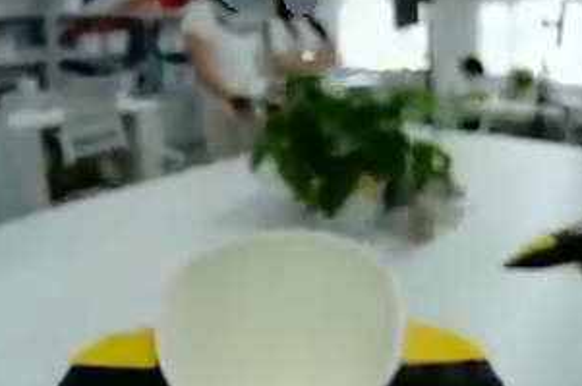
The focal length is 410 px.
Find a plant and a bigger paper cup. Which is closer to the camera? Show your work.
Plant: pixel (335, 143), depth ≈ 66.3 cm
Bigger paper cup: pixel (281, 327), depth ≈ 12.3 cm
Comparison: 12.3 < 66.3
Closer to the camera: bigger paper cup
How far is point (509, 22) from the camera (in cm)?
470.2
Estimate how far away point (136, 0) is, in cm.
555.3
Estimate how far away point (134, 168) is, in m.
3.088
